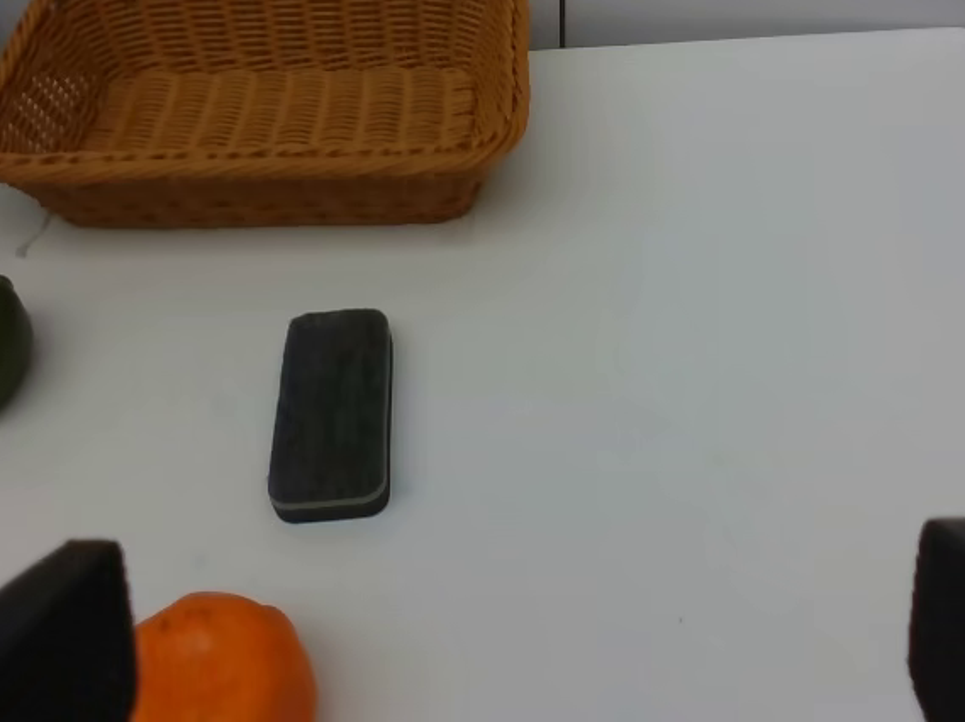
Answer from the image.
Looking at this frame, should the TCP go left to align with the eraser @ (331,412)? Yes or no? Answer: yes
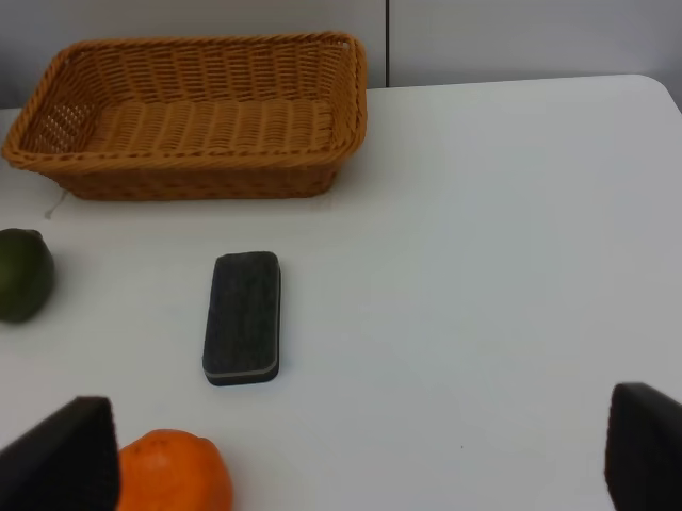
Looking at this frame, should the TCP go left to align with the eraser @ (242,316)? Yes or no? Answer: yes
